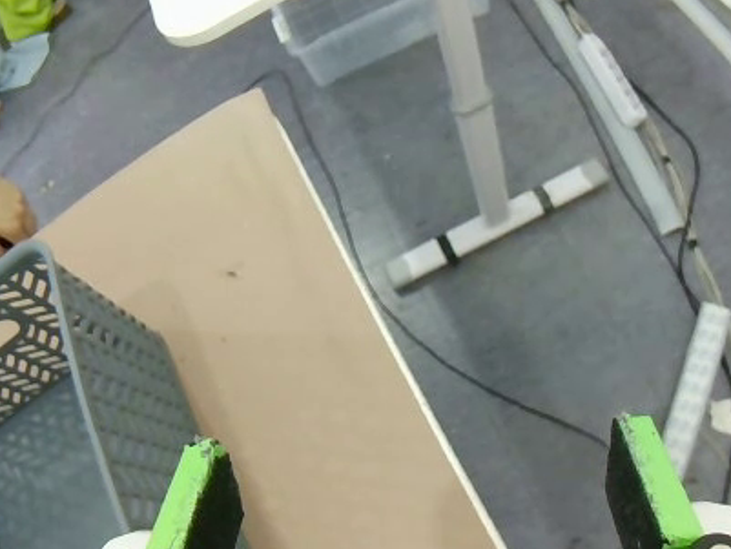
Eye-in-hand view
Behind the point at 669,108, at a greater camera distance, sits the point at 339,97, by 0.8 ft.
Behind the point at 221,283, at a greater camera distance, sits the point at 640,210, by 3.0 ft.
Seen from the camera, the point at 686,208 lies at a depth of 4.4 ft.
